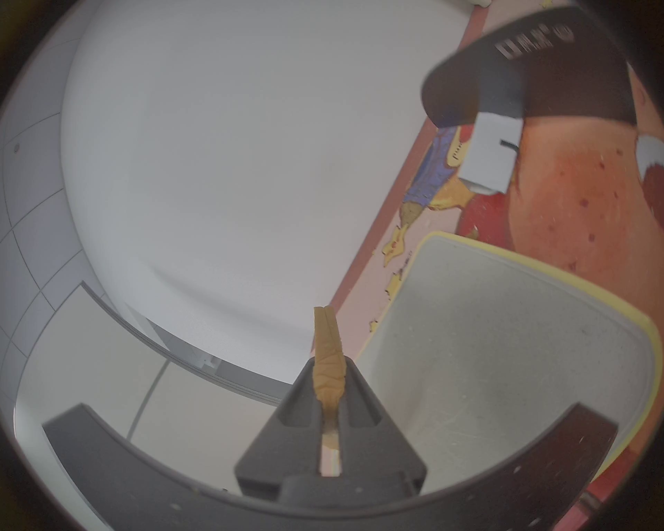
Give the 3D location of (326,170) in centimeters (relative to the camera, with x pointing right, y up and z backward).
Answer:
(-1.0, 19.8, -34.6)

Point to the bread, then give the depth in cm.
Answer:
(328, 356), 7.7 cm

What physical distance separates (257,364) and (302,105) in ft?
4.21

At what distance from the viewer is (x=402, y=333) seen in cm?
14.7

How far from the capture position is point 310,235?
1.445 feet

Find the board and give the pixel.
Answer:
[511, 332]

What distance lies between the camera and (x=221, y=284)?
0.60 m

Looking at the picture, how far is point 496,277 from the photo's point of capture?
0.250 feet

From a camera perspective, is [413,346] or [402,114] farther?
[402,114]

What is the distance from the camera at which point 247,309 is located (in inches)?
26.33

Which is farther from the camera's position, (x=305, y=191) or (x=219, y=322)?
(x=219, y=322)

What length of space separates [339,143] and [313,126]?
60 millimetres

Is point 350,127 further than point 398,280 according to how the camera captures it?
Yes

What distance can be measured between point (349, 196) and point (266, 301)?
1.503 ft

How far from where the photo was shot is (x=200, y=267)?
22.45 inches

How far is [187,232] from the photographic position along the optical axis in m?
0.48

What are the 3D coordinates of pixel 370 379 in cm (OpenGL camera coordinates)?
(4.1, -11.6, -16.3)

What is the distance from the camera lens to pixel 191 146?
32.9 centimetres

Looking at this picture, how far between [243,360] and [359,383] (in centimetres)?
126.4
